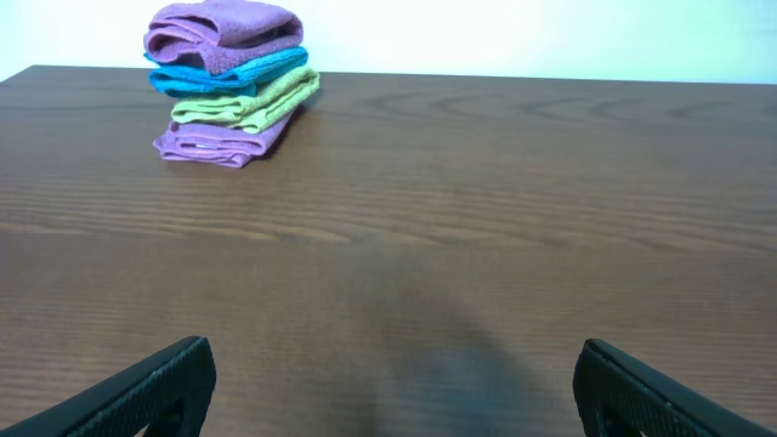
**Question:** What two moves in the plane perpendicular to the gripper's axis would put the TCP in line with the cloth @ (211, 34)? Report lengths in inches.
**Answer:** left 6.6in and up 2.6in

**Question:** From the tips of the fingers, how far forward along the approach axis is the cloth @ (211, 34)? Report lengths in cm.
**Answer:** ~32.9cm

